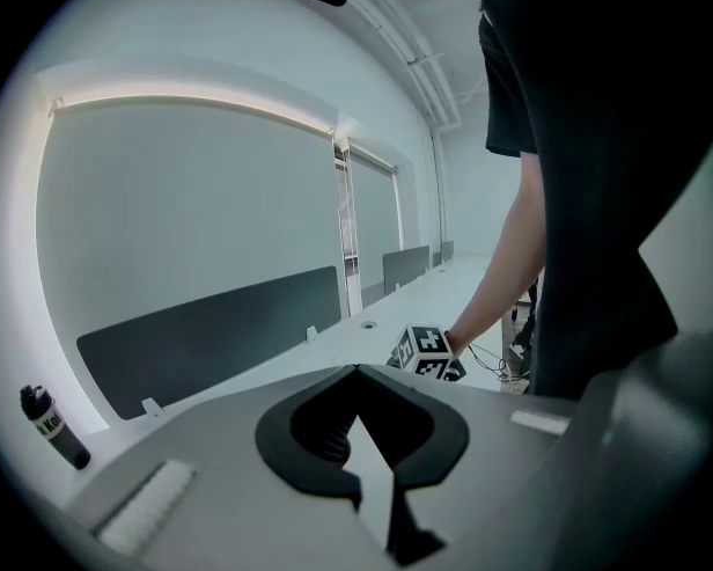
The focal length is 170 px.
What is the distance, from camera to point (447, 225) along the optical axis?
207.3 centimetres

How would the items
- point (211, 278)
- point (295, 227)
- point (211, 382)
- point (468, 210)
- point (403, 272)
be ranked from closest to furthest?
point (211, 382) → point (211, 278) → point (295, 227) → point (403, 272) → point (468, 210)

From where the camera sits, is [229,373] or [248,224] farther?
[248,224]

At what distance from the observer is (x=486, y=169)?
1630 mm

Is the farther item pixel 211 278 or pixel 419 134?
pixel 419 134

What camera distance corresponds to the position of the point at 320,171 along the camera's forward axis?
2.398 feet

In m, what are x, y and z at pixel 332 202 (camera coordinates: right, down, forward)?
(-0.118, -0.412, 0.810)

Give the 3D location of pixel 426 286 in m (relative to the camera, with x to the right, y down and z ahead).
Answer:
(0.461, 0.008, 1.105)

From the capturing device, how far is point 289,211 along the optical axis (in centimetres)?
65.6

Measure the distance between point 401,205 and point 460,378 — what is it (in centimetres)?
147.2

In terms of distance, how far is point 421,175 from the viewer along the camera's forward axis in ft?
4.721

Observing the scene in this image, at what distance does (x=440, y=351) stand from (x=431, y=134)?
2.586 metres

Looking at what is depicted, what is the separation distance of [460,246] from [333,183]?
1920 mm

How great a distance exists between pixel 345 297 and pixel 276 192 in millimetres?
594

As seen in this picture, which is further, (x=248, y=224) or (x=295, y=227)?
(x=295, y=227)

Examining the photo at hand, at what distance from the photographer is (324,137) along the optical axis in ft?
2.336

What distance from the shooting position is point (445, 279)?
1.204 m

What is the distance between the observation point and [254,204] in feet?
1.789

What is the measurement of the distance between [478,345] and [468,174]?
231.3 centimetres

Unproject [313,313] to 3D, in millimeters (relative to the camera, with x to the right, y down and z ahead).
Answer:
(-155, 100, 613)

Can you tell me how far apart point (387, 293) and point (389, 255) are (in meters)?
0.213

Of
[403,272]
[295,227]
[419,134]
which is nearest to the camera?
[295,227]

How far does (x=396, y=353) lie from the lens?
298 millimetres
